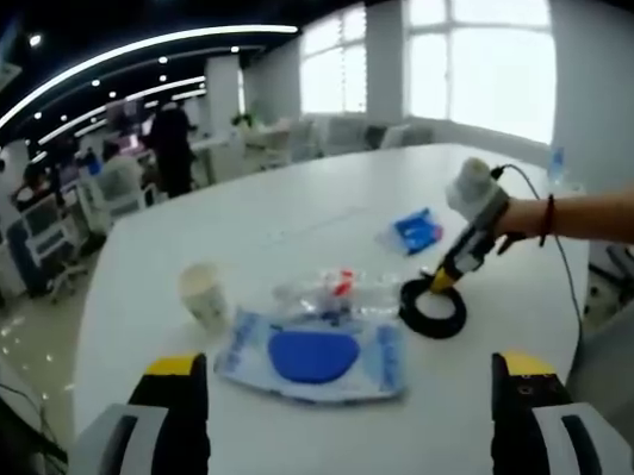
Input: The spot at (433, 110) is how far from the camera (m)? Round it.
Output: approximately 2.30 metres
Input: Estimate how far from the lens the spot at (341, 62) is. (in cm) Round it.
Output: approximately 309 centimetres
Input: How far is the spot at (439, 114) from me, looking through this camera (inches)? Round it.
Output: approximately 89 inches
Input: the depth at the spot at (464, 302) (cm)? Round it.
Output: approximately 31 centimetres
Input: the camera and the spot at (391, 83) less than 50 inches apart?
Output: no
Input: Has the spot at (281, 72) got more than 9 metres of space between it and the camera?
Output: no
